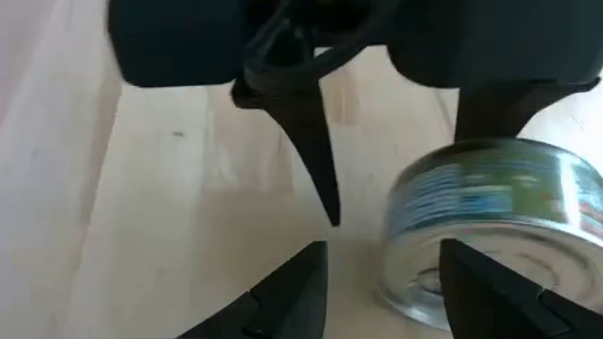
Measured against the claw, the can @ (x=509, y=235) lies right.
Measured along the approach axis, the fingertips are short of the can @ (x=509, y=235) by 0.3 in.
